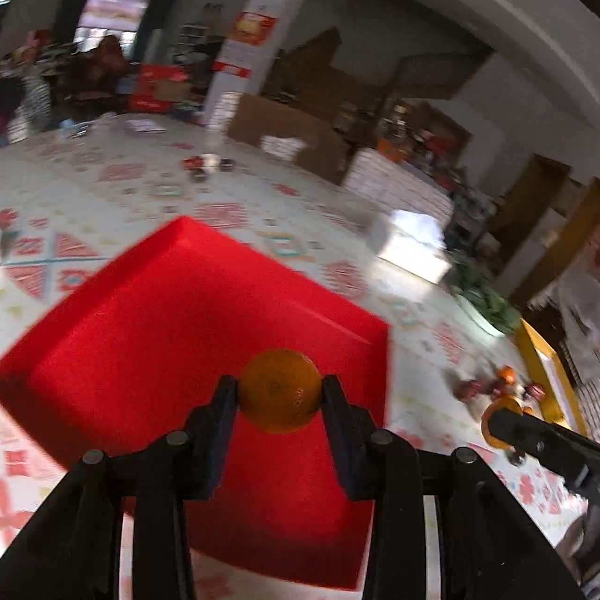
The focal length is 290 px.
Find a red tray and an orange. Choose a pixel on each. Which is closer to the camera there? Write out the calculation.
Red tray: at (132, 339), depth ≈ 18.3 cm
Orange: at (280, 390), depth ≈ 10.6 cm
Depths: 10.6 < 18.3
Closer to the camera: orange
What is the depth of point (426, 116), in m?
3.23
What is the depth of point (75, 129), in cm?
38.9
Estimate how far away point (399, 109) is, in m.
2.14
